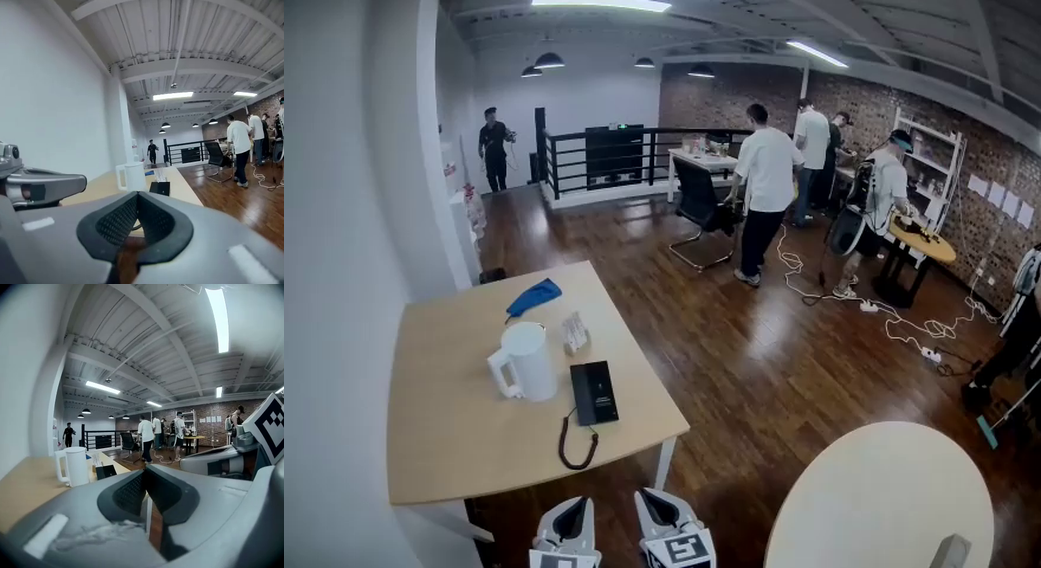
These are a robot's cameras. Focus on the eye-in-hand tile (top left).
I want to know how far the telephone near <160, 189> is from the camera. Answer in mm. 501 mm
I want to know how far the surface at <57, 165> is from the camera. Answer in mm. 596 mm
I want to know how far the surface at <214, 200> is from the camera. Answer in mm. 1242 mm
I want to know how far the surface at <58, 137> is from the camera. Answer in mm. 639 mm
I want to know how far the surface at <128, 188> is from the camera. Answer in mm. 581 mm
I want to know how far the surface at <54, 166> is from the camera. Answer in mm. 572 mm
